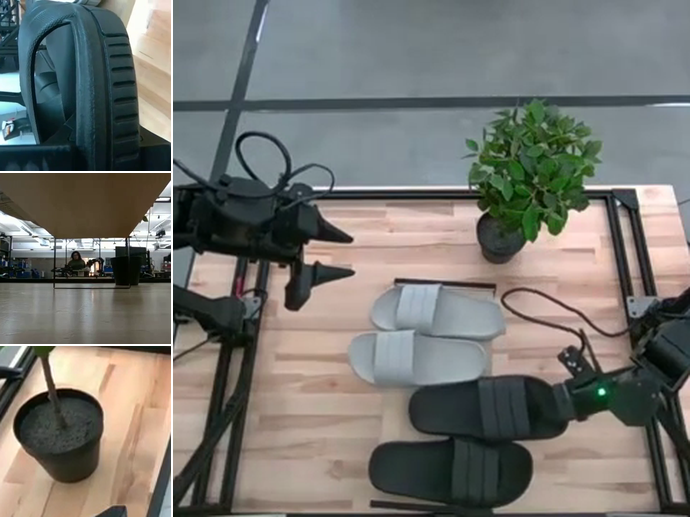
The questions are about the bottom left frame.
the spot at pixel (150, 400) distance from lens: 68.6 centimeters.
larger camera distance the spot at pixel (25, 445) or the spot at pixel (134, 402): The spot at pixel (134, 402).
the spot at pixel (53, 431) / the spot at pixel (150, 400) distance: 21.6 centimeters.
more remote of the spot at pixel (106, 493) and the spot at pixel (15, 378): The spot at pixel (15, 378).
